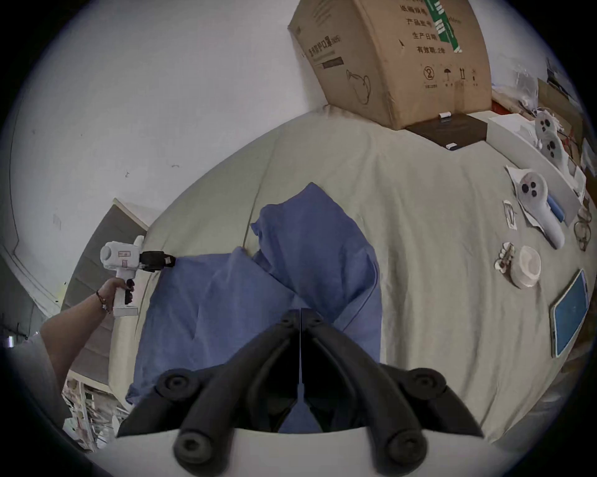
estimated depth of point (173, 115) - 62 cm.
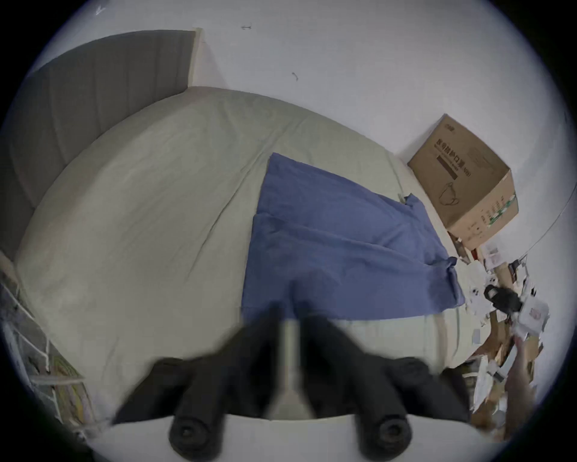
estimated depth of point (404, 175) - 74 cm.
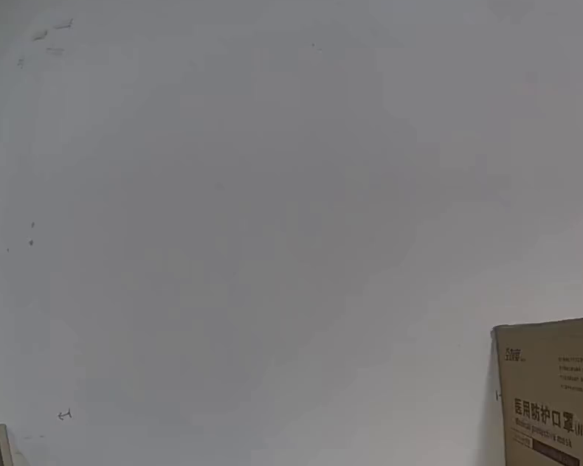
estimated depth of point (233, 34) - 134 cm.
